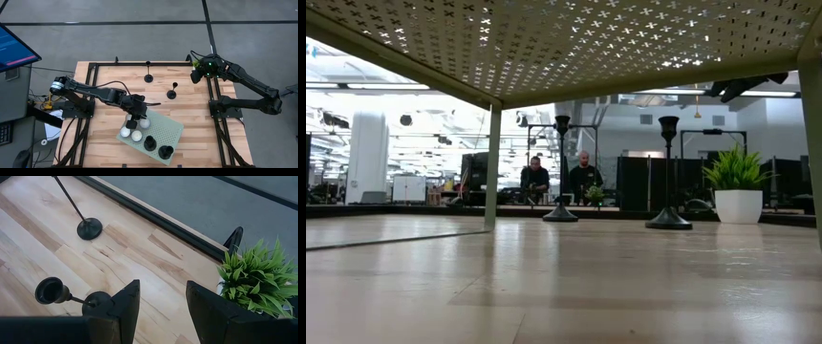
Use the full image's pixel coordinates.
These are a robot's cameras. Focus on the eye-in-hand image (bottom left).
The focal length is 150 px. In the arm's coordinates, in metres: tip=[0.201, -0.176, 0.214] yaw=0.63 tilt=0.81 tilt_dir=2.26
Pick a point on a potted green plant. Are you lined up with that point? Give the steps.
Potted green plant: pixel (253, 283)
Where the gripper would land, going straight down: (160, 316)
Offset right in the picture ≈ 0.131 m
Offset up in the picture ≈ 0.032 m
Picture right, in the arm's axes = (cos(yaw), sin(yaw)) = (cos(0.63), sin(0.63)) = (0.808, 0.589)
Picture up, in the arm's axes = (-sin(yaw), cos(yaw)) = (-0.589, 0.808)
Move = offset right × picture right + offset up × picture up = 0.131 × (0.808, 0.589) + 0.032 × (-0.589, 0.808) = (0.087, 0.103) m
Goal = tip + move = (0.201, -0.176) + (0.087, 0.103) = (0.288, -0.073) m
Length of the move = √(0.087² + 0.103²) = 0.135 m
Lined up (within 0.02 m)? 0.135 ≥ 0.02, so no
